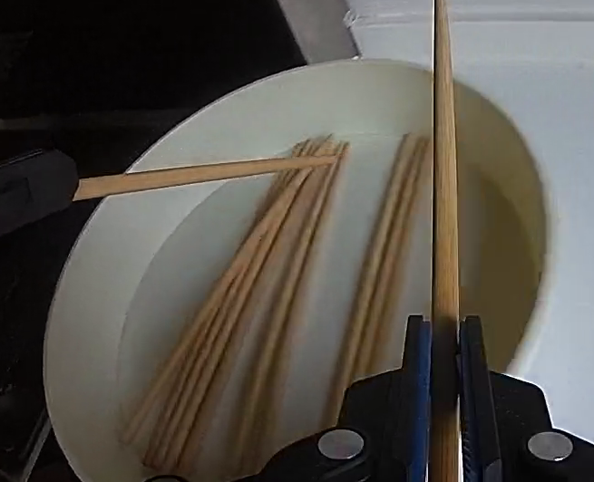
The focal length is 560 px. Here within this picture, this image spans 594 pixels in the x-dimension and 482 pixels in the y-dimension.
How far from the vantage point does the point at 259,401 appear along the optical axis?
26.7cm

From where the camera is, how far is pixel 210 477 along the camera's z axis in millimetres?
252

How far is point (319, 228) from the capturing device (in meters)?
0.32

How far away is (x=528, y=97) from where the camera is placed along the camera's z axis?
1.143ft

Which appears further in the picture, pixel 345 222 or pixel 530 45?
pixel 530 45

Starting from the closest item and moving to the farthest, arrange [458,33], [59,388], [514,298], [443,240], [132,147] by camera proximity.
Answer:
[443,240], [514,298], [59,388], [458,33], [132,147]

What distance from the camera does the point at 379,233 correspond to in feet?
0.97

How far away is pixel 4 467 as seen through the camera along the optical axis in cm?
34.7

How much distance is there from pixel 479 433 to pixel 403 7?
1.369 ft

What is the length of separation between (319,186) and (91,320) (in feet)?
0.54

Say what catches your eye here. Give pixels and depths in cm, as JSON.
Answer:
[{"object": "white bowl", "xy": [92, 305], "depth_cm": 33.5}]

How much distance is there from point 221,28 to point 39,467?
35.5 centimetres

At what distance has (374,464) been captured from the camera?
0.08 m

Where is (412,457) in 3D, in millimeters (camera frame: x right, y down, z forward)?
(16, 33, 79)

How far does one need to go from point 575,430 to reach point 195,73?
16.63 inches

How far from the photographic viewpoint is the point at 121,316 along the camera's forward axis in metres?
0.35

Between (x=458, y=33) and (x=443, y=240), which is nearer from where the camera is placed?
(x=443, y=240)

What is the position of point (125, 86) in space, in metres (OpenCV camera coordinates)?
(-0.188, -0.157, 0.559)
